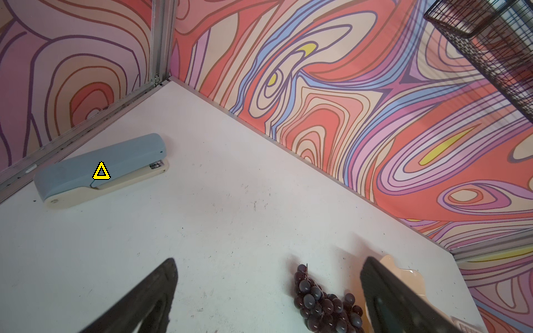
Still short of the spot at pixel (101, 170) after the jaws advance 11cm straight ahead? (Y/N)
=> Y
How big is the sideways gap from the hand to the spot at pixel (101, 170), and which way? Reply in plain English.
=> 22cm to the left, approximately.
